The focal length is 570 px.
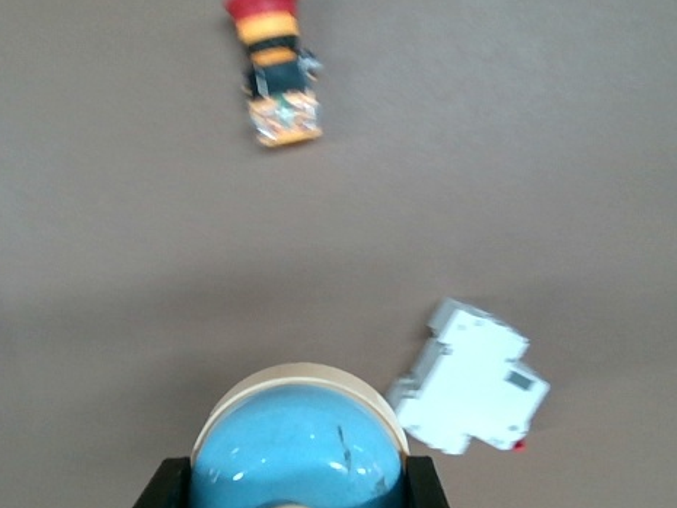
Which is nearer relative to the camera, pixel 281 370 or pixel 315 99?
pixel 281 370

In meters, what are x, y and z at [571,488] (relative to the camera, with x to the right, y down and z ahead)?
(0.148, 0.149, 0.350)

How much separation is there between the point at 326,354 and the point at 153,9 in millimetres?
217

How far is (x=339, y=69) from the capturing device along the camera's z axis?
0.316 meters

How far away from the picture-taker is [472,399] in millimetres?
305

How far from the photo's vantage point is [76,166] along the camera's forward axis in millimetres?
321

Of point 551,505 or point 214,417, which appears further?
point 551,505

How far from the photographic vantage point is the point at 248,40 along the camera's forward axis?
0.944 feet

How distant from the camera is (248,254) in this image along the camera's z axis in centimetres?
32.8

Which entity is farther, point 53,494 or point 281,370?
point 53,494

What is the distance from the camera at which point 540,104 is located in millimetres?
319

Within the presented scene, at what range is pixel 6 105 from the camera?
31.6 centimetres

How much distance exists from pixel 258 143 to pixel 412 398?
166 mm

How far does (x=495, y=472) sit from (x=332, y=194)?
201 millimetres

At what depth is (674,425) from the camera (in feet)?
1.132

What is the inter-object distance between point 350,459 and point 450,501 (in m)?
0.256

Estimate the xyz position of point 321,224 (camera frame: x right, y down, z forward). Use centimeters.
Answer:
(-1.0, -1.7, 32.7)
